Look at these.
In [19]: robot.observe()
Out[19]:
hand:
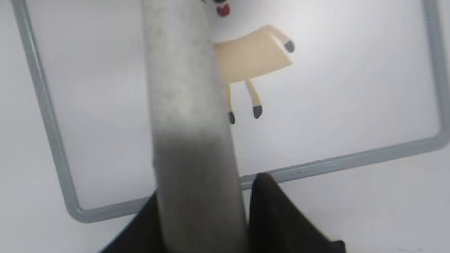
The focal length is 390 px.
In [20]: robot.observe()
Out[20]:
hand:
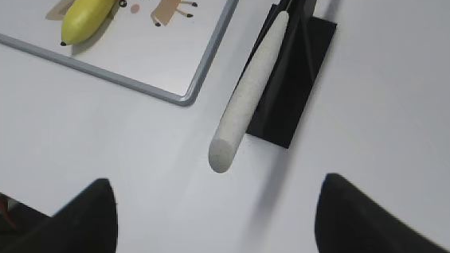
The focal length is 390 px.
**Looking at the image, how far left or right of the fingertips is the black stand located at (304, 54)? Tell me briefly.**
Should be 0.09 meters to the right.

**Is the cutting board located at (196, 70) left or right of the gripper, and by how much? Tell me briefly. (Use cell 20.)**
Around 0.02 meters to the left.

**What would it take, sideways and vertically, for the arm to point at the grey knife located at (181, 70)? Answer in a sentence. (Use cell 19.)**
Move 0.01 meters to the left and 0.05 meters up to align with the grey knife located at (181, 70).

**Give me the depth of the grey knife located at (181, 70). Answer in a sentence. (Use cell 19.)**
The camera is 0.09 meters from the grey knife located at (181, 70).

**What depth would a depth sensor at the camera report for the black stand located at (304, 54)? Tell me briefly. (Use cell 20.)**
Approximately 0.37 meters.

